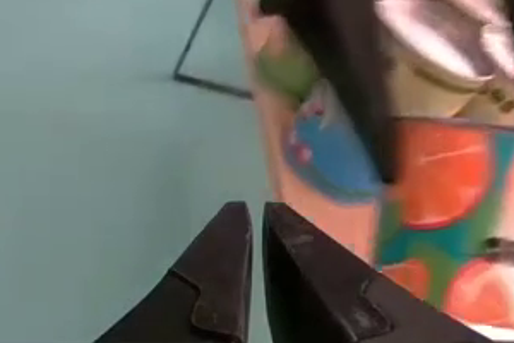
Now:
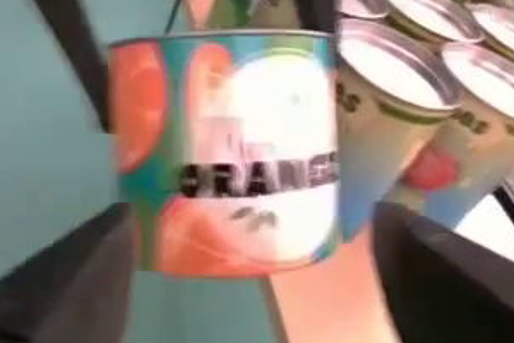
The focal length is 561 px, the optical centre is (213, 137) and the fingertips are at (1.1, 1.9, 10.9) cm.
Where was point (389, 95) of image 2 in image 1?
[424, 58]
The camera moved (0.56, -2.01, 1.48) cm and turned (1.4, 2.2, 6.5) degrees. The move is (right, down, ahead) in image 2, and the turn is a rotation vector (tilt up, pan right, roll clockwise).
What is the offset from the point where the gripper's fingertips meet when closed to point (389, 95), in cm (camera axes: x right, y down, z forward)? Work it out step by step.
Match in image 1: (424, 58)
Lens distortion: small
With the camera's turn undone = (424, 58) rotated by (-1.4, -2.2, -6.5) degrees = (390, 51)
Disparity in y = 51 - 95 = -44 px
Pixels from centre = 51 - 137 = -86 px
Depth = (focal length · move down - pixels from centre · move ahead) / disparity = (561 · (-2.01) - (-86) · 1.48) / (-44) = (-1127.61 - (-127.28)) / (-44) = -1000.33 / (-44) = 22.7 cm
Right of the camera = (x - centre x) · depth / focal length = (389 - 213) · 22.7 / 561 = 7.1 cm
Down from the camera = (y - centre y) · depth / focal length = (95 - 137) · 22.7 / 561 = -1.7 cm
From the fingertips = (right, down, depth) - fingertips = (7.1, -1.7, 22.7) - (1.1, 1.9, 10.9) = (6.0, -3.6, 11.8) cm
If I closed now, would that point be between the fingertips? no
